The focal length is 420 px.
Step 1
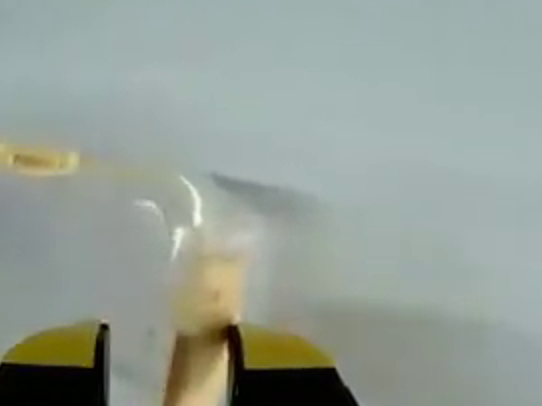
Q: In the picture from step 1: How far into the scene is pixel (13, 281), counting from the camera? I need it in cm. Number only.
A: 24.5
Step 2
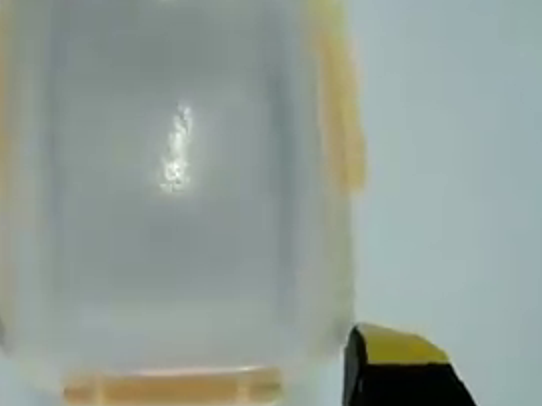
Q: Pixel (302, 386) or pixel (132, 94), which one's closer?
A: pixel (132, 94)
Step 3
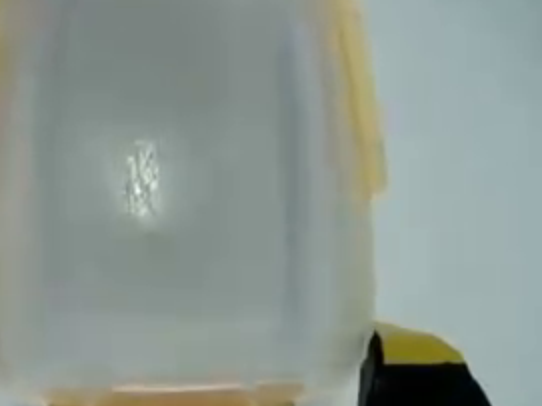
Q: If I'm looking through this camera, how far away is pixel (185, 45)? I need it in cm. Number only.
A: 16.0
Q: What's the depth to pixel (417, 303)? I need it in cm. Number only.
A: 19.4
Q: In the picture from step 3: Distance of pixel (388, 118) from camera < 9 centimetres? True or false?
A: false
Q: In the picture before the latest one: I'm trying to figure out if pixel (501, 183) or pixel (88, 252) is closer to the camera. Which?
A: pixel (88, 252)
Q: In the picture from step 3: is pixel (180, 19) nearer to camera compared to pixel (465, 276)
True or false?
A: true
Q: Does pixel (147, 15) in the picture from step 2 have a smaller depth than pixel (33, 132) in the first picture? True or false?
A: true
